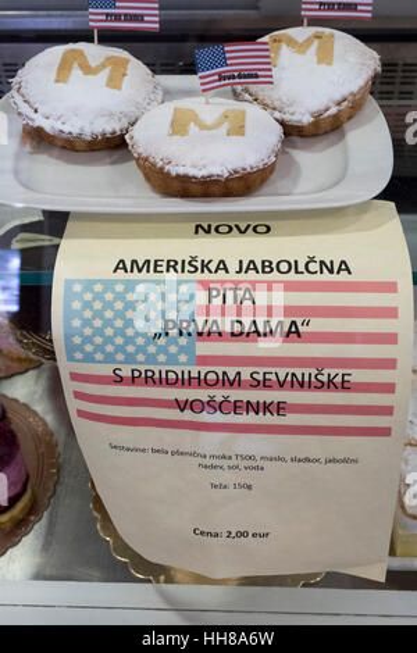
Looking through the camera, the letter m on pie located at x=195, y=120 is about 62 centimetres away.
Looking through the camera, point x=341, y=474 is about 62 centimetres away.
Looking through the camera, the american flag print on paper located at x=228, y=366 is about 58 centimetres away.
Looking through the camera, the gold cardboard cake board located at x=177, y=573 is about 74 centimetres away.
